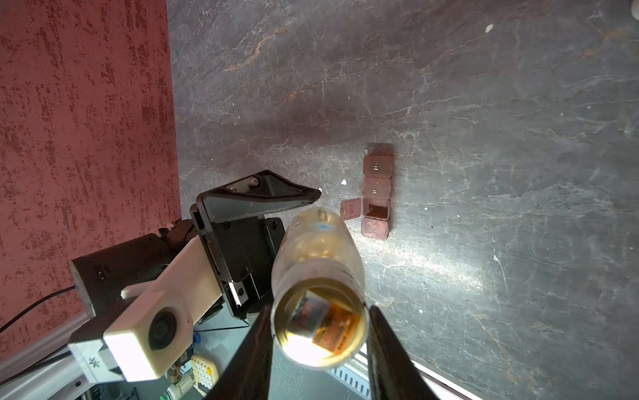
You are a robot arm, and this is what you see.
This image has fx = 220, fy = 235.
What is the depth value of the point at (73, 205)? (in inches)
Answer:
20.3 inches
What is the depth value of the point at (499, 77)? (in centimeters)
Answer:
24.7 centimeters
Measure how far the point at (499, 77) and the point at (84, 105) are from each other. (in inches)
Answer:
30.0 inches
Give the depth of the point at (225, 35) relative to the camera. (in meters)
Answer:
0.451 meters
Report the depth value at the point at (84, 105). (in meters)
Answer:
0.499 meters
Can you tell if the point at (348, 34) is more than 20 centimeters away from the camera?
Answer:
Yes
